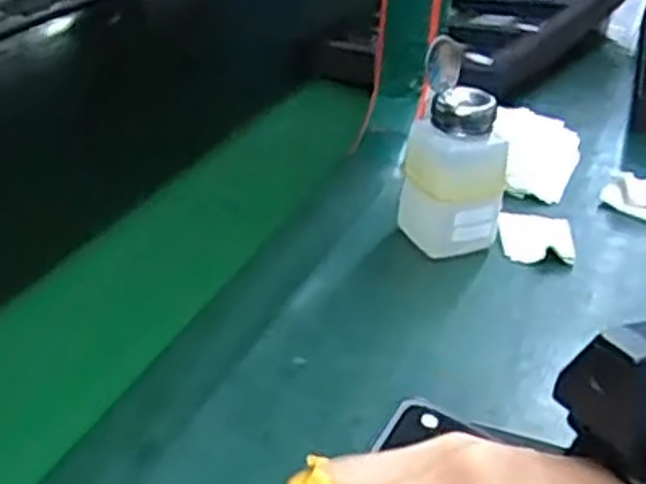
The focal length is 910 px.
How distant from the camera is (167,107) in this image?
1271 mm

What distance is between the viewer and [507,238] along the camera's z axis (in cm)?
59.6

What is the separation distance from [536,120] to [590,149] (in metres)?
0.050

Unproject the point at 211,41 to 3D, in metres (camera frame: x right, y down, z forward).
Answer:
(-0.146, -0.266, 1.226)

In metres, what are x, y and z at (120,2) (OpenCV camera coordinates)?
(-0.250, -0.299, 1.165)

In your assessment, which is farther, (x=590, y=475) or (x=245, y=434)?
(x=245, y=434)

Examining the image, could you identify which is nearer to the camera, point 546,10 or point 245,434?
point 245,434

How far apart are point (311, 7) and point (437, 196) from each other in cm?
84.0

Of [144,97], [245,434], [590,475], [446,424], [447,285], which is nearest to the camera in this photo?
[590,475]

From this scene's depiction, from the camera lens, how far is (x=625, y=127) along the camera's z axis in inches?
30.93

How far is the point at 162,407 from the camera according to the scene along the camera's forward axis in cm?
44.8

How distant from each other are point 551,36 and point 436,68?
334 millimetres

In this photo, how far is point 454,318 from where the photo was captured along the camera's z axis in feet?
1.709

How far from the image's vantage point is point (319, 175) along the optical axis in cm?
65.3

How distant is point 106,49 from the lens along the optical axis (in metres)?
1.209

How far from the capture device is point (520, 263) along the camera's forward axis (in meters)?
0.580

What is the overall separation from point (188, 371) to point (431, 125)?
209 millimetres

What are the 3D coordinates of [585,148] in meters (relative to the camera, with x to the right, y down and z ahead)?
(0.215, -0.077, 0.729)

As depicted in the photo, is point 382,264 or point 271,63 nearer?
point 382,264

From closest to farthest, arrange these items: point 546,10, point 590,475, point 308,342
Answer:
1. point 590,475
2. point 308,342
3. point 546,10

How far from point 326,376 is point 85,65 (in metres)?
0.860

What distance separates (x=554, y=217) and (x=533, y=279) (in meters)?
0.072

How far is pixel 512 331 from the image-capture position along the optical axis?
1.694ft
